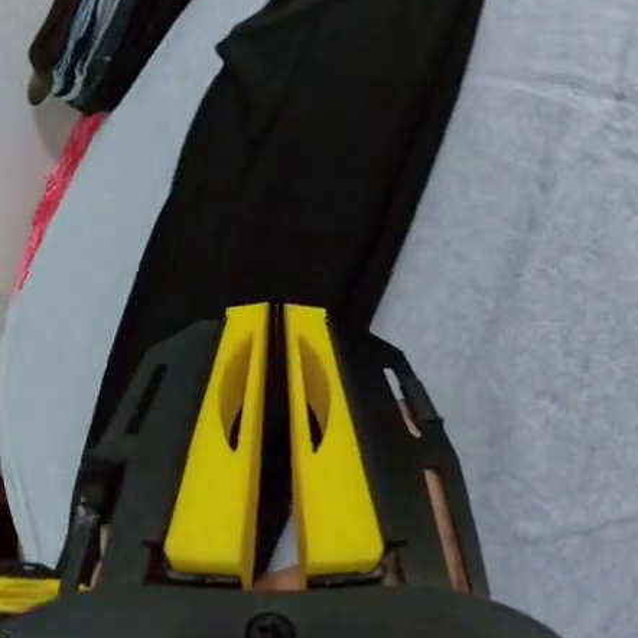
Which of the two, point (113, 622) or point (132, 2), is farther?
point (132, 2)

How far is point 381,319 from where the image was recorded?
26.5 centimetres

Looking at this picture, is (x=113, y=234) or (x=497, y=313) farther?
(x=113, y=234)

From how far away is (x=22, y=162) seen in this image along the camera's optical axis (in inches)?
38.81

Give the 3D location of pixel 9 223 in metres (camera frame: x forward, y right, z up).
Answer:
(1.022, -0.986, 0.319)

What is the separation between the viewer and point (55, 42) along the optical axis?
25.71 inches

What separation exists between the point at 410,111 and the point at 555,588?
12.96 inches

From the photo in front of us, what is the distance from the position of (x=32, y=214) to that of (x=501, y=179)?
1353 millimetres

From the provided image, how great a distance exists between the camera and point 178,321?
14.87 inches

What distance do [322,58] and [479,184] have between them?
0.801 feet

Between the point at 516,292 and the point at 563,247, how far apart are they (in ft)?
0.129

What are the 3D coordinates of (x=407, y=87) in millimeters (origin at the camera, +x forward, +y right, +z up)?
(300, 78, 192)

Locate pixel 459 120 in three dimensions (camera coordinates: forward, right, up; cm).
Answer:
(27.4, 10.9, 14.8)

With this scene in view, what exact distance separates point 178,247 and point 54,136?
1050mm

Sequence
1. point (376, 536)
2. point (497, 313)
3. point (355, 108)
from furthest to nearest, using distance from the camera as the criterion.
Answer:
point (355, 108)
point (497, 313)
point (376, 536)

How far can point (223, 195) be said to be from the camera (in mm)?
392

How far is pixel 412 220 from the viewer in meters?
0.273

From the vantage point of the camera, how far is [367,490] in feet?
0.230

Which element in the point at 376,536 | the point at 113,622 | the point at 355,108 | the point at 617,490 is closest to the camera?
the point at 113,622

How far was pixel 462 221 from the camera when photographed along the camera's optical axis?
0.822ft

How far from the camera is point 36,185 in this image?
1043mm

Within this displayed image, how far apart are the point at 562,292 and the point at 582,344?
1.22 inches

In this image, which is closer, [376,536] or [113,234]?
[376,536]
